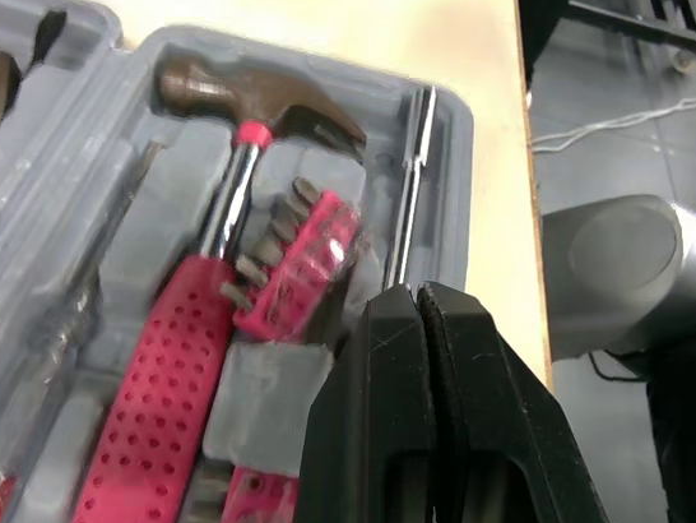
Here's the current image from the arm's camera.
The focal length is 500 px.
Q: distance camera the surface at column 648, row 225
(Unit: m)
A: 0.254m
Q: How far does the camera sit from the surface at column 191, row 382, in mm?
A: 125mm
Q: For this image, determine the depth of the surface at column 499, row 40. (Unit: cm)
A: 24.2cm
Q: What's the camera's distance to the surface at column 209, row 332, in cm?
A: 13.1cm
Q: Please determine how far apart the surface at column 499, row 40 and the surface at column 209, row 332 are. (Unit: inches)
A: 7.8in
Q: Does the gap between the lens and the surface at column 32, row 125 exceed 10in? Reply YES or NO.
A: NO
